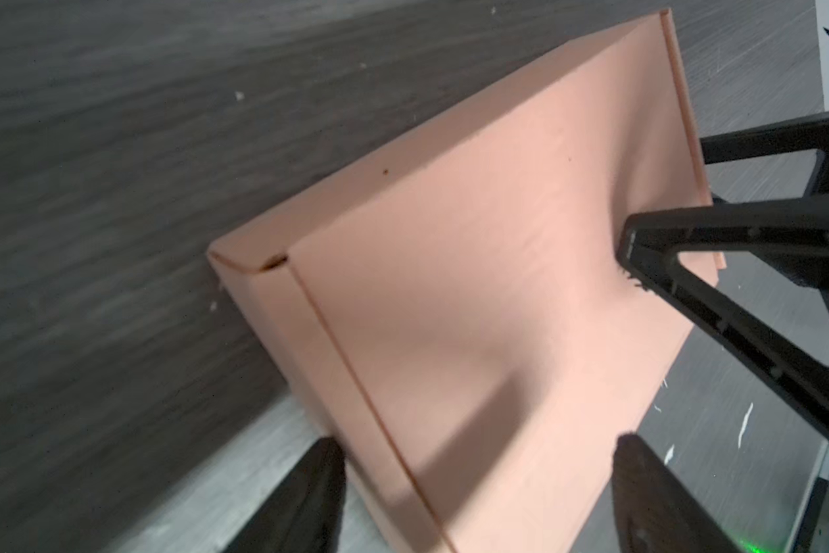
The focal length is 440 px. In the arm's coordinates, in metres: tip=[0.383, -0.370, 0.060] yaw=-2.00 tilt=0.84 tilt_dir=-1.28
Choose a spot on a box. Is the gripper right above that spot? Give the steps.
Box: at (477, 279)
Where the gripper would land: (471, 466)
Offset right in the image ≈ -0.001 m
Offset up in the image ≈ 0.037 m
Image right, in the arm's axes = (cos(yaw), sin(yaw)) = (cos(-2.00), sin(-2.00)) = (-0.416, -0.909)
Image up, in the arm's axes = (-sin(yaw), cos(yaw)) = (0.909, -0.416)
Move = offset right · image right + offset up · image up = -0.001 · (-0.416, -0.909) + 0.037 · (0.909, -0.416) = (0.034, -0.014) m
Target = tip + move = (0.383, -0.370) + (0.034, -0.014) = (0.417, -0.384) m
Distance to move = √(0.034² + (-0.014)²) = 0.037 m
Lined up (within 0.02 m)? 0.037 ≥ 0.02, so no
